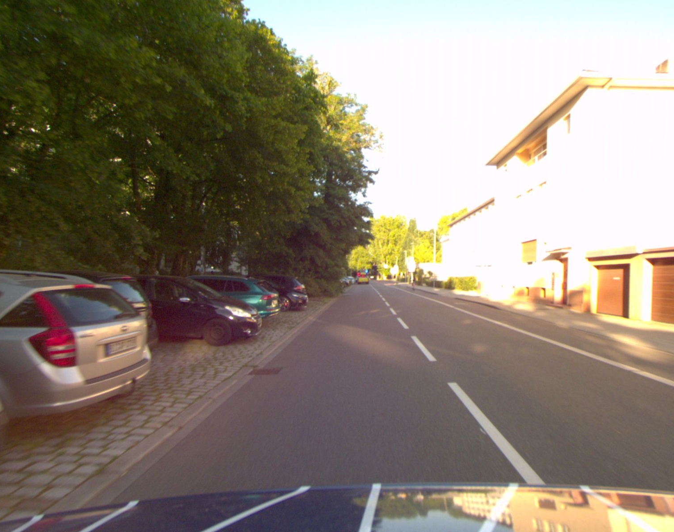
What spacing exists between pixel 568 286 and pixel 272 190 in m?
14.6

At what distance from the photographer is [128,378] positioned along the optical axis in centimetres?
463

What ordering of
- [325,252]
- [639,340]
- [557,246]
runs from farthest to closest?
[325,252] > [557,246] > [639,340]

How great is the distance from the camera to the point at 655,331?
41.4ft

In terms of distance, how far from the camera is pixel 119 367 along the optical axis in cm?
453

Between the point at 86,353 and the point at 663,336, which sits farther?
the point at 663,336

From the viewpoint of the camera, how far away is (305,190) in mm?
16457

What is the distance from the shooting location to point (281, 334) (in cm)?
1186

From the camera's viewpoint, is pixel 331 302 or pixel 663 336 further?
pixel 331 302

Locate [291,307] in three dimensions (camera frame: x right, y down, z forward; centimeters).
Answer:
(-180, 174, 1696)

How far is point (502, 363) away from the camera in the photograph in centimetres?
758

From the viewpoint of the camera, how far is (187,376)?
708 centimetres

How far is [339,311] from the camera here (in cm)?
1919

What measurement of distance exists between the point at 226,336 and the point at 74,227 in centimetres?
366

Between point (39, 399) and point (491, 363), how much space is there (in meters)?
6.82

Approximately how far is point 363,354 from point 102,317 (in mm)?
5145

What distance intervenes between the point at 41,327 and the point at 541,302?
22626 millimetres

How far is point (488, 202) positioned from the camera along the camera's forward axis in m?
61.5

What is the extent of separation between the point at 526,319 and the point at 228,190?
44.7 ft

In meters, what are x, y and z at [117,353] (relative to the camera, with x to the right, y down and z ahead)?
(-2.27, 0.93, 4.49)

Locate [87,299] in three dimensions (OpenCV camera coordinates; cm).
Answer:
(-270, 38, 474)

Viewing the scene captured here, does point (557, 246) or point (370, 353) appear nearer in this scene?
point (370, 353)

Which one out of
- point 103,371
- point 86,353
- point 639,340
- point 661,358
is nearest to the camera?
point 86,353
